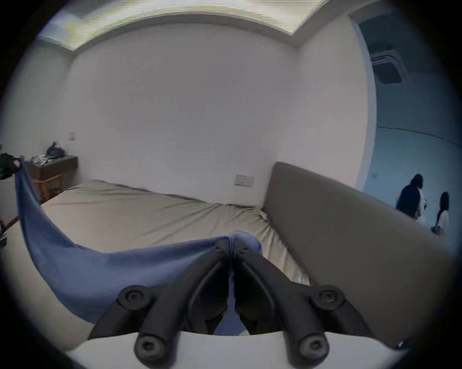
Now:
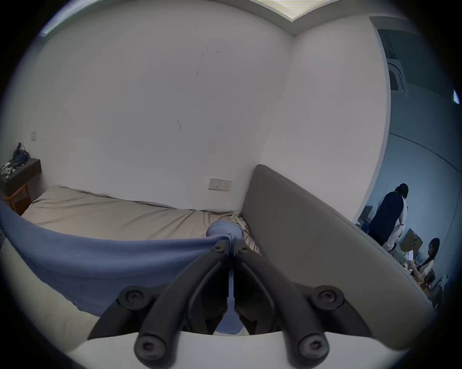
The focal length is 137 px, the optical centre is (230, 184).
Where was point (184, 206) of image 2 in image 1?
[212, 201]
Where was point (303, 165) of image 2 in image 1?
[311, 154]
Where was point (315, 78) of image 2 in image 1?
[314, 82]
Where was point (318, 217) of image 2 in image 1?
[325, 188]
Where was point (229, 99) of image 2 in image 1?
[248, 108]
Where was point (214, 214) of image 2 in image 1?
[238, 208]
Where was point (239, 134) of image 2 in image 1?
[258, 136]
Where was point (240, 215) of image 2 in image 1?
[262, 209]
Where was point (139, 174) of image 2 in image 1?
[175, 171]
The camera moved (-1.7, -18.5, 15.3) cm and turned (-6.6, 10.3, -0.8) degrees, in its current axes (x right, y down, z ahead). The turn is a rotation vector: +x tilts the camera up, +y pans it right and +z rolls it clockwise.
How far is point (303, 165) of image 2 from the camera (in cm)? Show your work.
Match in image 1: (311, 154)
Lens distortion: too large to triangulate
Estimated depth ≈ 70.8 cm
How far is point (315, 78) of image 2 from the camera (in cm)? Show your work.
Match in image 1: (314, 82)
Lens distortion: too large to triangulate
Estimated depth ≈ 58.6 cm
